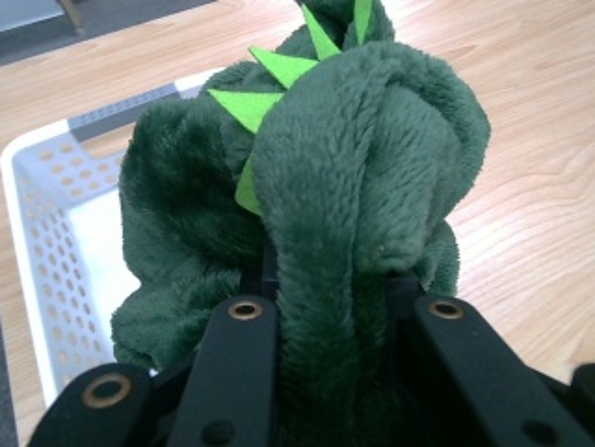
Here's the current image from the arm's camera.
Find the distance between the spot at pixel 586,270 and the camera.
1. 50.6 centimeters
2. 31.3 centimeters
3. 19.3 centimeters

2.

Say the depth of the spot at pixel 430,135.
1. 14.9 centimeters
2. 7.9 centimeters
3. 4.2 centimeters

2.

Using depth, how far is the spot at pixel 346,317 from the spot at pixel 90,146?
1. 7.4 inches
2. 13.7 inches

2.

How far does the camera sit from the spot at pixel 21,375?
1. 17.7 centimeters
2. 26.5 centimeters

2.

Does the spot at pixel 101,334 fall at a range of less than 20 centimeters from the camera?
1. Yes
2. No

2.

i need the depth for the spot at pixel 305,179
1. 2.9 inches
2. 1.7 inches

1.

